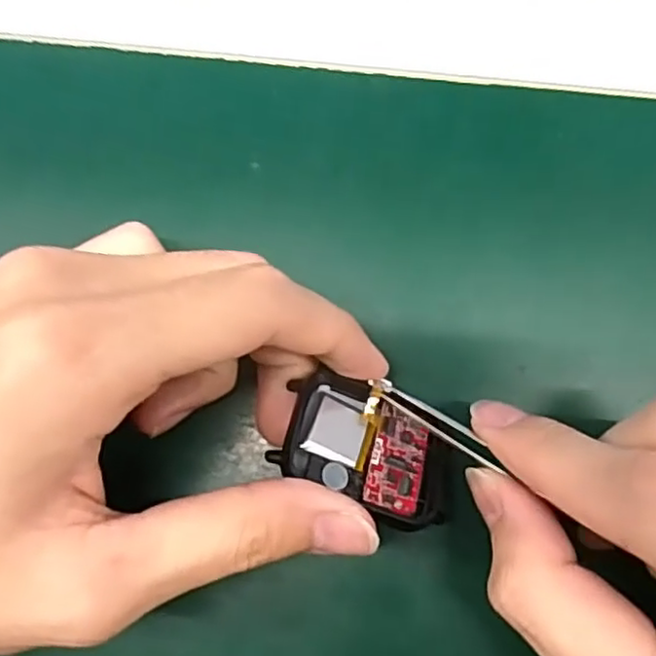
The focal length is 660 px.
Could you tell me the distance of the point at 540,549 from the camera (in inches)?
5.76

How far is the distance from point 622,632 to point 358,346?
0.087 metres

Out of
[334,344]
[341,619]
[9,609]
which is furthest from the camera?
[341,619]

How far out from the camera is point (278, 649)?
7.31 inches

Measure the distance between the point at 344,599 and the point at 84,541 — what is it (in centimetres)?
8.0

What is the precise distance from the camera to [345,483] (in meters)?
0.167

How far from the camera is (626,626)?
0.138 meters

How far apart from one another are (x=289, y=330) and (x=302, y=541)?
50mm

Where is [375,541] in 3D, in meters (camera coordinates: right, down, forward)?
(0.011, 0.051, 0.157)

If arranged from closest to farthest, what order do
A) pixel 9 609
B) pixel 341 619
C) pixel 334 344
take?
pixel 9 609
pixel 334 344
pixel 341 619

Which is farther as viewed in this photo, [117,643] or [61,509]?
[117,643]

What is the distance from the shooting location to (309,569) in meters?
0.190

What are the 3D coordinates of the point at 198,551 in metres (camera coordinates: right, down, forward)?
(-0.029, 0.050, 0.147)

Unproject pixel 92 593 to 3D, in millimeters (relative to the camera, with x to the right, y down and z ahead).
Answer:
(-49, 55, 137)

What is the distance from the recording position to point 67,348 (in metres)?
0.125

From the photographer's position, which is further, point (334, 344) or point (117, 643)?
point (117, 643)

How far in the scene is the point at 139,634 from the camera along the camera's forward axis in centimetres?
18.7

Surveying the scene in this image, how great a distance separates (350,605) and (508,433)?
0.070 metres

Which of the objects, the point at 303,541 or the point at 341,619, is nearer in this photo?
the point at 303,541

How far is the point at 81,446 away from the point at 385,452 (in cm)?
8.0

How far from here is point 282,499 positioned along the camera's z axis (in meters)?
0.152

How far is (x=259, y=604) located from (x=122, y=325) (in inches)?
3.96

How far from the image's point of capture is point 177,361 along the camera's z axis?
0.138m
